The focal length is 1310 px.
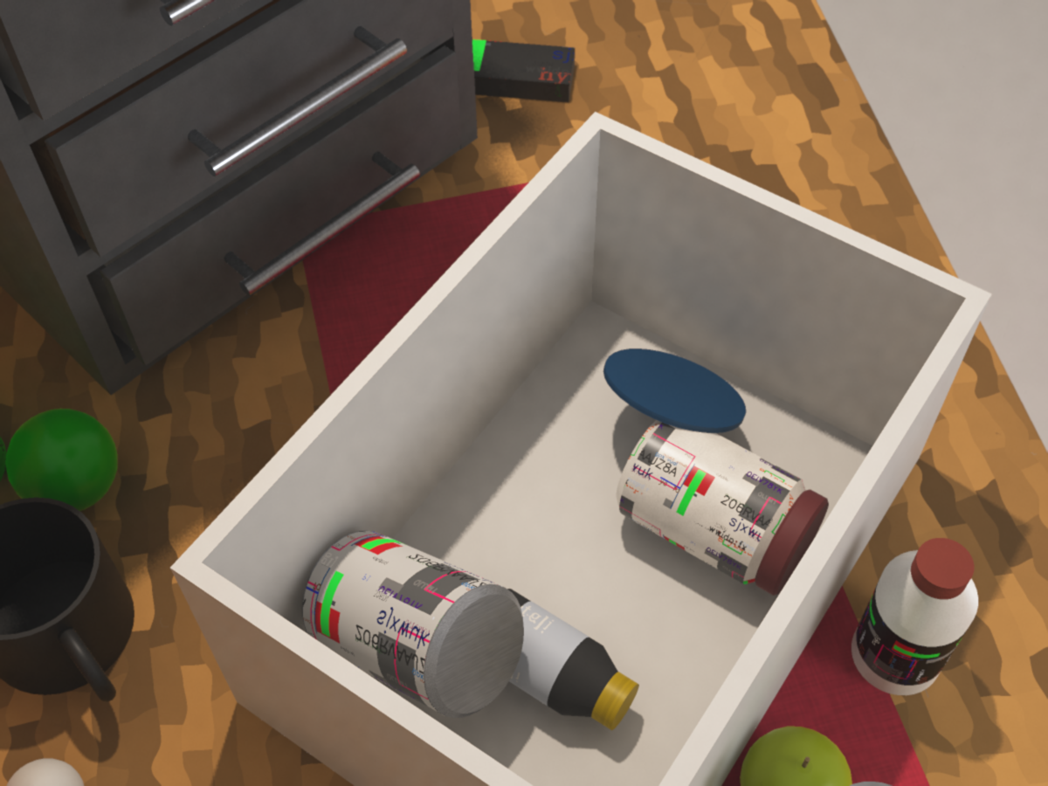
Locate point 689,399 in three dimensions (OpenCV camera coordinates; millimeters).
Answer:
(103, 4, 819)

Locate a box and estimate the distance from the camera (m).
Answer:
(523,70), 1.054 m

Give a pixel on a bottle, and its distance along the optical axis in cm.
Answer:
(569,669), 73.1 cm

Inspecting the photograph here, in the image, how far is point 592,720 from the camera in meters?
0.760

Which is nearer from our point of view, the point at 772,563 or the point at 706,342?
the point at 772,563

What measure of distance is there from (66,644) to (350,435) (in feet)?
0.642

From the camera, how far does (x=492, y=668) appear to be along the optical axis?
2.314 ft

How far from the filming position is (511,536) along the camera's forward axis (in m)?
0.830

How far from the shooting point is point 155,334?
0.878 meters

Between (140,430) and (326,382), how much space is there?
0.420ft

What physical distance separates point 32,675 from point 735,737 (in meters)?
0.399

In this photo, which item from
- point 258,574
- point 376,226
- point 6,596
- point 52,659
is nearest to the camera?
point 258,574

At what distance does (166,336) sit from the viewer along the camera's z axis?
0.887 metres

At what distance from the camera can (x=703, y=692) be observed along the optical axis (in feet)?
2.524

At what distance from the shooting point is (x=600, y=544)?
2.711 feet

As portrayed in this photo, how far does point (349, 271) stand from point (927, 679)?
1.595ft

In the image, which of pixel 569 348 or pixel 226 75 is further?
pixel 569 348

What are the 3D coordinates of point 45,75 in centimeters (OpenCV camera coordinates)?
(-25.2, -16.7, 69.0)

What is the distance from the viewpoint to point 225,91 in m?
0.792
